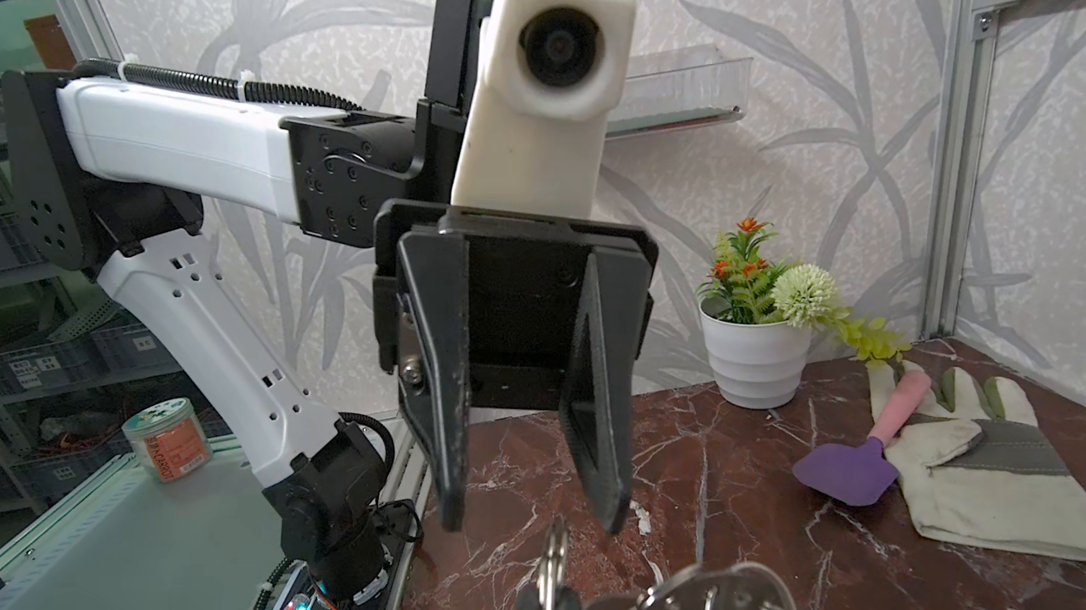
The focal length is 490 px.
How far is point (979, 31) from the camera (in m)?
0.57
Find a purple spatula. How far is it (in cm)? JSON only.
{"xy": [849, 473], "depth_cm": 46.2}
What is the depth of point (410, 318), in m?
0.17
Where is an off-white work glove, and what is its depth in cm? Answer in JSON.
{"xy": [992, 491], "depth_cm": 42.4}
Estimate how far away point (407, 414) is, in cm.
16.7
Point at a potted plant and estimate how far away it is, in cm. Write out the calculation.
Position in the image: (767, 302)
Opposite edges: (725, 398), (829, 273)
Apparent size = √((829 − 725)² + (398 − 273)²) = 163 px
Real size ≈ 18.4 cm
Depth = focal length × real size / apparent size = 490 × 18.4 / 163 = 55.3 cm
